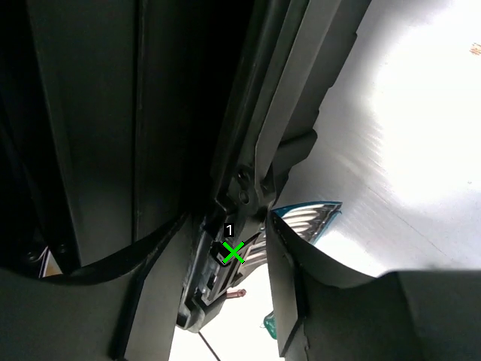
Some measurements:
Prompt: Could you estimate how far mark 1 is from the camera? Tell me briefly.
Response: About 0.145 m from the camera.

